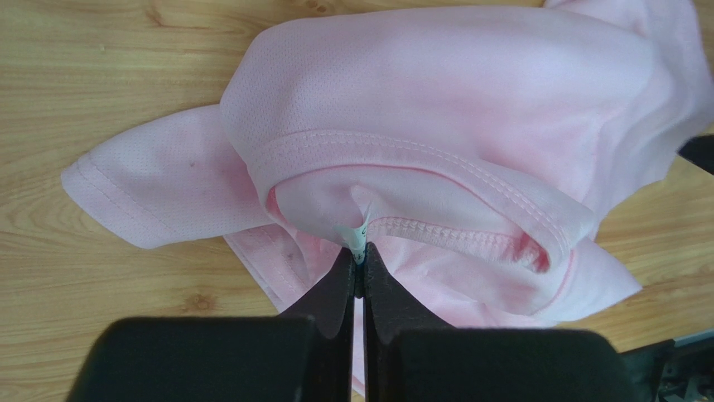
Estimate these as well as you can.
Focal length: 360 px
Tell me how far into the scene point x=64, y=54 sits, measured from the camera.
A. 4.1 centimeters
B. 28.9 centimeters
C. 15.1 centimeters
D. 7.9 centimeters
C. 15.1 centimeters

please estimate depth for point x=153, y=207
A. 16.6 centimeters
B. 23.3 centimeters
A. 16.6 centimeters

For my depth test, please say which of point x=607, y=226 and point x=179, y=235 is the farther object.
A. point x=179, y=235
B. point x=607, y=226
B. point x=607, y=226

Which is at less depth: point x=597, y=314 or point x=611, y=106?
A. point x=597, y=314
B. point x=611, y=106
B. point x=611, y=106

So how far away from us is point x=467, y=141 in this picture?
A. 31.0 centimeters
B. 18.3 centimeters
C. 10.8 centimeters
D. 52.7 centimeters
B. 18.3 centimeters

What's the 3D distance point x=597, y=314 to point x=64, y=54?
A. 12.7 centimeters
B. 40.6 centimeters
C. 22.7 centimeters
D. 72.6 centimeters
B. 40.6 centimeters

Distance from point x=179, y=235 to point x=607, y=226?
A. 93.7 centimeters
B. 54.0 centimeters
C. 31.1 centimeters
C. 31.1 centimeters

